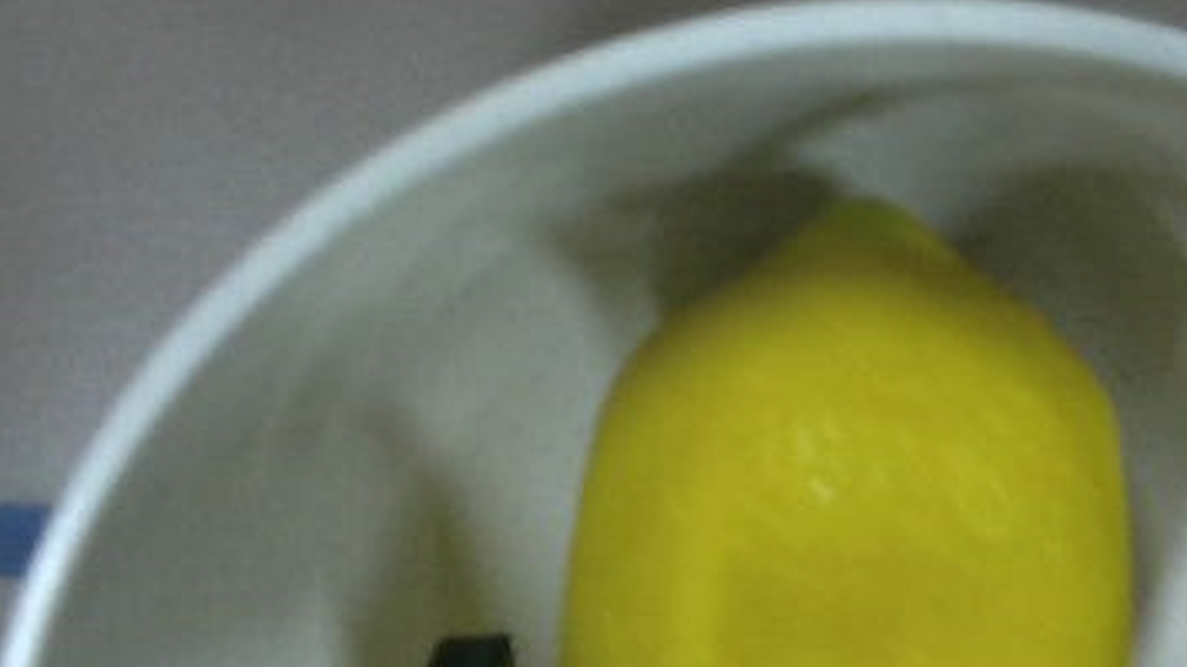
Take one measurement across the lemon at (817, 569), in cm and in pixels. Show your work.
Actual span ≈ 5.2 cm
Opposite edges: (571, 569), (1128, 569)
Apparent span = 1128 − 571 = 557 px
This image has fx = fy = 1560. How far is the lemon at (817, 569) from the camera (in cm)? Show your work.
Depth = focal length × actual span / apparent span = 1560 × 5.2 / 557 = 14.6 cm
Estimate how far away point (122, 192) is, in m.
0.193
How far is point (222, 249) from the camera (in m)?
0.194
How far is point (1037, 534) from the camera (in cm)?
13.9
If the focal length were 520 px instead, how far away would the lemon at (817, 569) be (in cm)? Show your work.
Depth = focal length × actual span / apparent span = 520 × 5.2 / 557 = 4.9 cm
